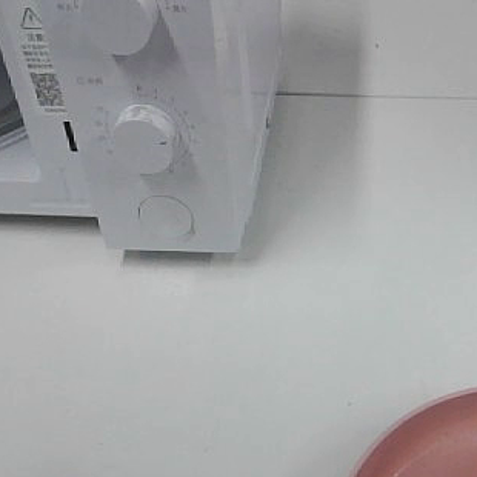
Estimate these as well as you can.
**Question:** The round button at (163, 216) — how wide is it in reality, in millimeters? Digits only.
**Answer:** 34

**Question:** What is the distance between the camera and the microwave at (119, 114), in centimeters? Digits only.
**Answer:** 44.4

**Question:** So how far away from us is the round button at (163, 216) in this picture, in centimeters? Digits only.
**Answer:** 49.9

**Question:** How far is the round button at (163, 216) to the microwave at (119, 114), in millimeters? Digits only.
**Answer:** 75

